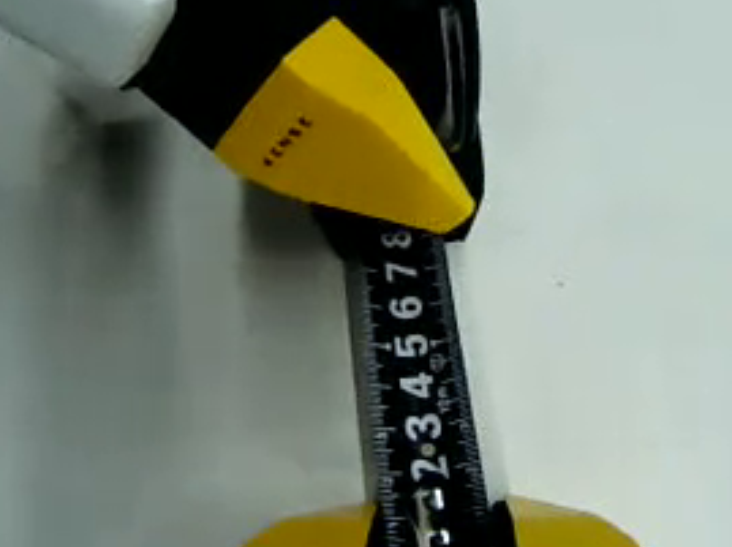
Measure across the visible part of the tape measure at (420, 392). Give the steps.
Real size ≈ 2.4 cm
Edges: (359, 403), (466, 385)
Apparent size = √((466 − 359)² + (403 − 385)²) = 109 px
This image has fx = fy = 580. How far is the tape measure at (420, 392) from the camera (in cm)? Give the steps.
Distance from the camera = focal length × real size ÷ apparent size = 580 × 2.4 ÷ 109 = 12.8 cm
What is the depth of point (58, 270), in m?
0.160
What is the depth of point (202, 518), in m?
0.125
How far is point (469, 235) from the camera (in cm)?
16.1
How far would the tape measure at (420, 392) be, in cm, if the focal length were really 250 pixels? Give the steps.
Distance from the camera = focal length × real size ÷ apparent size = 250 × 2.4 ÷ 109 = 5.5 cm
